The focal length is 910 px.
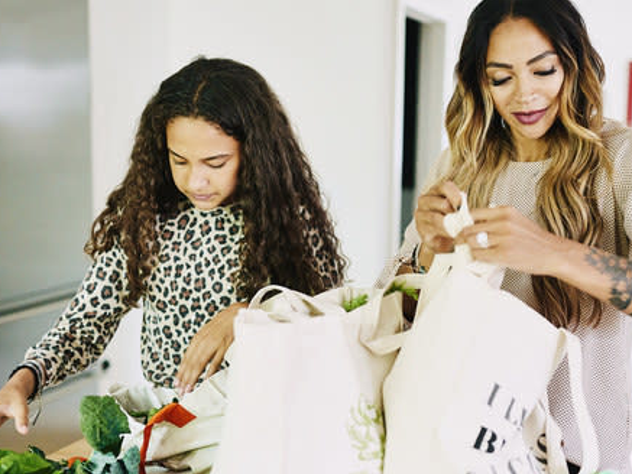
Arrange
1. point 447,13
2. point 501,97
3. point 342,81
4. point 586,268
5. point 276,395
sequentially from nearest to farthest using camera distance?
point 276,395, point 586,268, point 501,97, point 342,81, point 447,13

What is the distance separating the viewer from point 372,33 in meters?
3.75

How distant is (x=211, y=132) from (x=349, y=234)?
2.41 metres

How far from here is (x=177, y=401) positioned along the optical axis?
1.34 m

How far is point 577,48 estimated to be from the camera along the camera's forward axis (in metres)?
1.38

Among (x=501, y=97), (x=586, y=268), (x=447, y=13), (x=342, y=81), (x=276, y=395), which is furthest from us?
(x=447, y=13)

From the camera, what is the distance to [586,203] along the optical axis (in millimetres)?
1367

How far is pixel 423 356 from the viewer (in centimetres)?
104

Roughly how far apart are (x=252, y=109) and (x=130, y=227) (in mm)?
300

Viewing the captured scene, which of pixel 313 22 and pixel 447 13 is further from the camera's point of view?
pixel 447 13

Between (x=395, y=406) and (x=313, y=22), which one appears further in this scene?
(x=313, y=22)

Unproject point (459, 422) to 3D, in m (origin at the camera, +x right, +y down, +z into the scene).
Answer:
(0.16, 0.21, 1.01)

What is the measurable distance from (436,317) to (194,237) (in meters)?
0.68

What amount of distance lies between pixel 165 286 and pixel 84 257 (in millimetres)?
1904

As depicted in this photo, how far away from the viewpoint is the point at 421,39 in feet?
16.0

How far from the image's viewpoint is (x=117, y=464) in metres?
1.17

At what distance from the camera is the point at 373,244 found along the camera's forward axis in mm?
3867

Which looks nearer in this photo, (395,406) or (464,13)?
(395,406)

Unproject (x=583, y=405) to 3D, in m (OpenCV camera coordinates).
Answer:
(0.31, 0.20, 1.04)

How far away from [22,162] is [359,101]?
1395 mm

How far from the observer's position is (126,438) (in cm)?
128

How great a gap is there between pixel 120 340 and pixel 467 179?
2.43m

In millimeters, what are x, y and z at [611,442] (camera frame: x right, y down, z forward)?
(466, 325, 1416)
